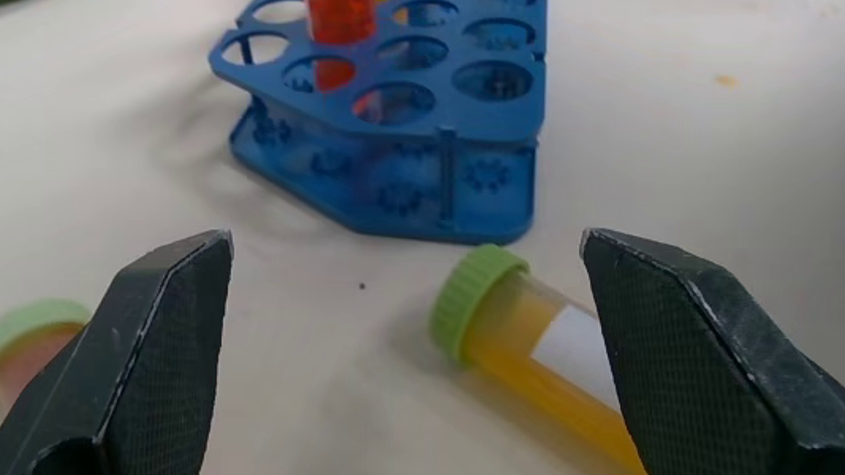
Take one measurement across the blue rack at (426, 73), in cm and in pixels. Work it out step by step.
True size ≈ 11.8 cm
Edge pixels: (215, 73), (545, 73)
Apparent size = 545 − 215 = 330 px
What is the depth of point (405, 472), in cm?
15.0
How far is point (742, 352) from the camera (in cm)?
6.4
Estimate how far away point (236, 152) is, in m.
0.259
